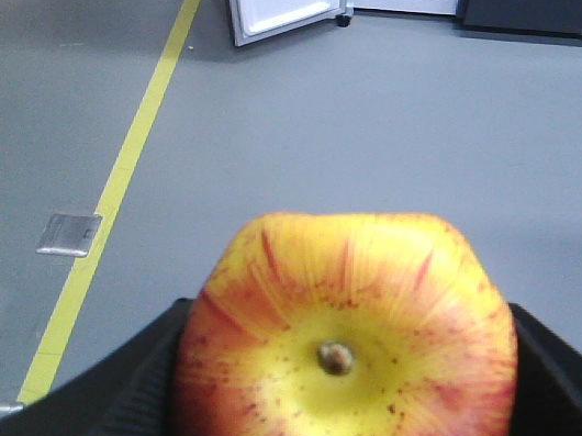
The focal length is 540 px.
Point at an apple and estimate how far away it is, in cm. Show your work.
Position in the image: (347, 348)
Edge pixels: (179, 349), (515, 349)
Size in pixels = 515 - 179 = 336 px
Real size ~ 6.2 cm
Distance = focal length * real size / size in pixels = 540 * 6.2 / 336 = 10.0 cm
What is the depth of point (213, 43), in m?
1.712
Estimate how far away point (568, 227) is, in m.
1.352
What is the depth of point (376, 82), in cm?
163.3
